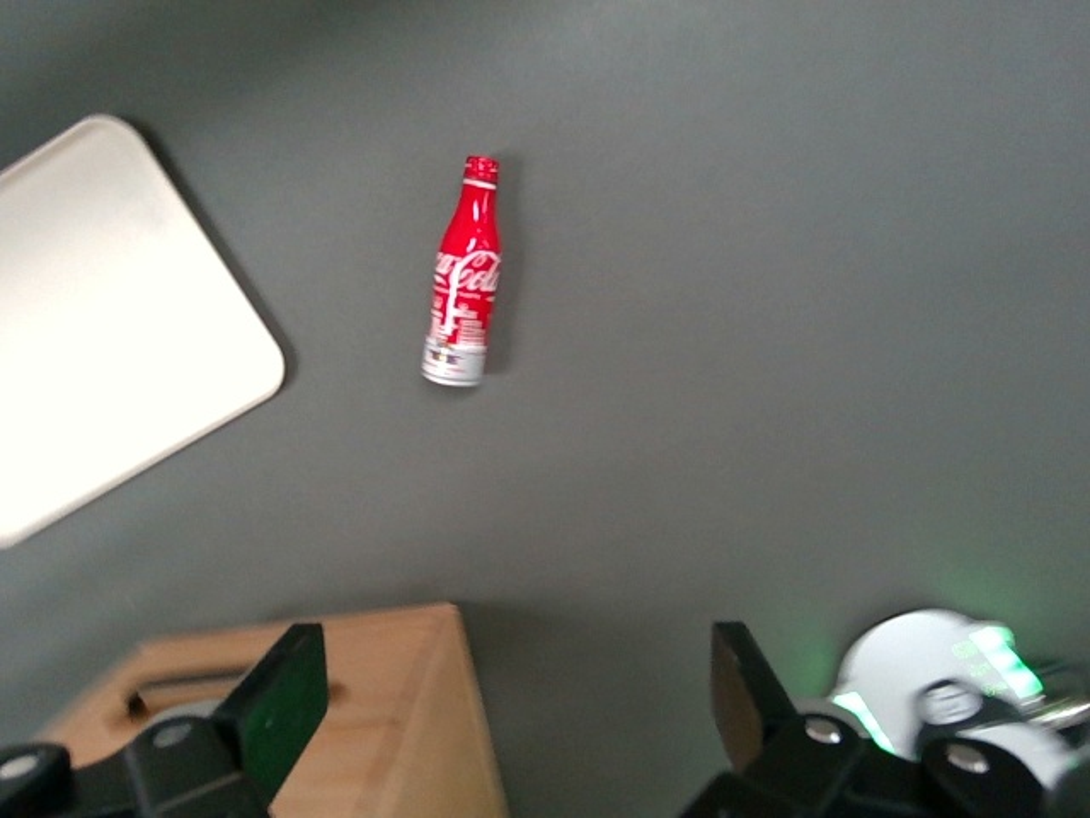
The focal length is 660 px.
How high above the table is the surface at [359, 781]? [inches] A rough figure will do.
8 in
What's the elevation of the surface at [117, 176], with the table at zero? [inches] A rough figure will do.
0 in
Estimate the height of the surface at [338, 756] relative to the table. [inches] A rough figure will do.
7 in
